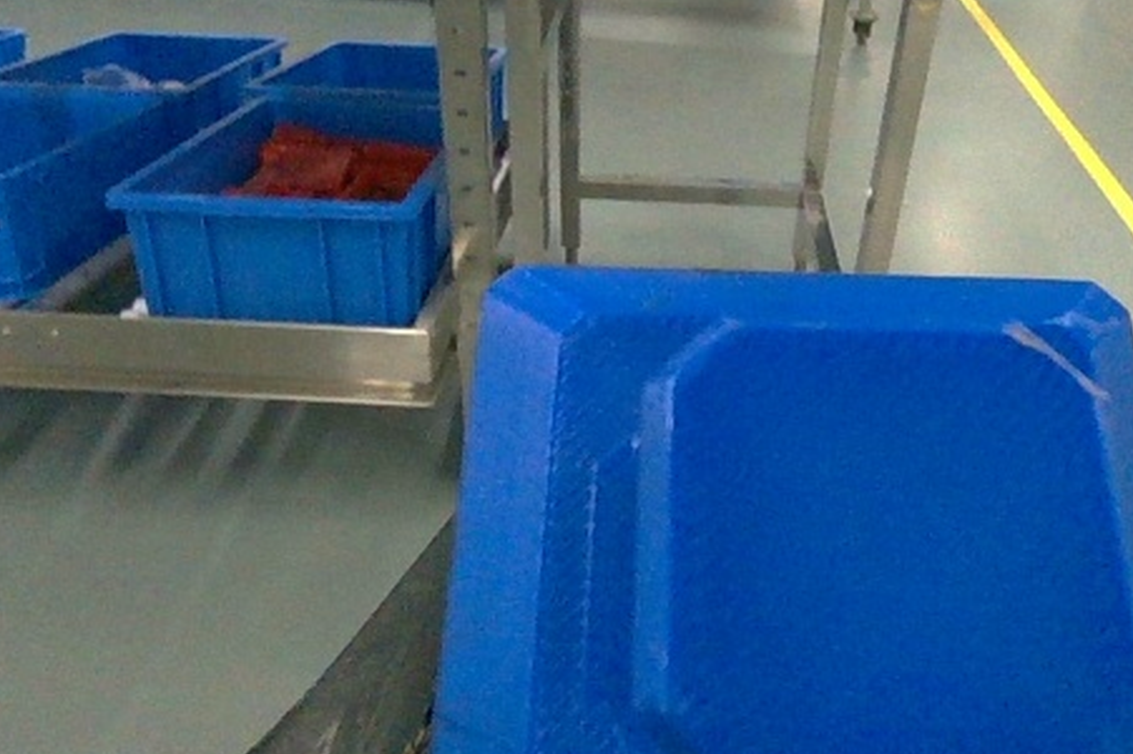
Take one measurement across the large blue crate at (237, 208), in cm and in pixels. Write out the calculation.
Actual size ~ 38.4 cm
Edge pixels: (111, 202), (447, 218)
Size in the image = sqrt((447 - 111)**2 + (218 - 202)**2) = 336 px
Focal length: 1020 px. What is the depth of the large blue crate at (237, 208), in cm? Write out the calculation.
Distance = focal length * actual size / size in the image = 1020 * 38.4 / 336 = 116.6 cm
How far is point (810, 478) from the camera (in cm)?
6.4
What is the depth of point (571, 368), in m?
0.065
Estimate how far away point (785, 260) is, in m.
2.154
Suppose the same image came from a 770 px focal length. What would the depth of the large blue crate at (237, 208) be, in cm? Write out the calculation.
Distance = focal length * actual size / size in the image = 770 * 38.4 / 336 = 88.0 cm
